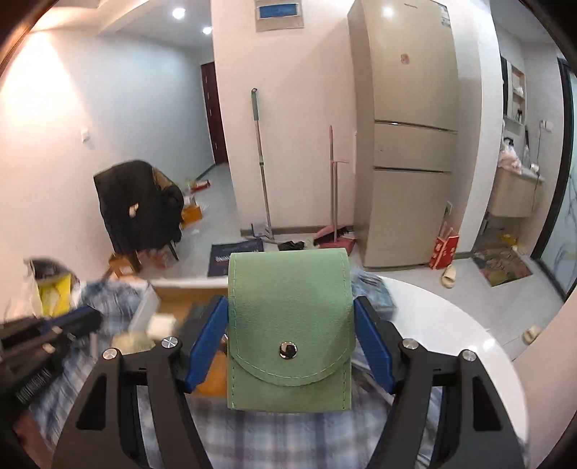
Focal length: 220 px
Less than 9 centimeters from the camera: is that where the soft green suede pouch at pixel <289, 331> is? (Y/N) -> N
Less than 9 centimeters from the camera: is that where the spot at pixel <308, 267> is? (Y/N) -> N
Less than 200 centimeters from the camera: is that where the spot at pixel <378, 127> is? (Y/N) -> Y
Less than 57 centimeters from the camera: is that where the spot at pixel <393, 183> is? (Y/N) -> N
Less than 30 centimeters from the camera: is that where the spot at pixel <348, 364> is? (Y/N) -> Y
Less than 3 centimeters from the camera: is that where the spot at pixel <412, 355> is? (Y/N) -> N
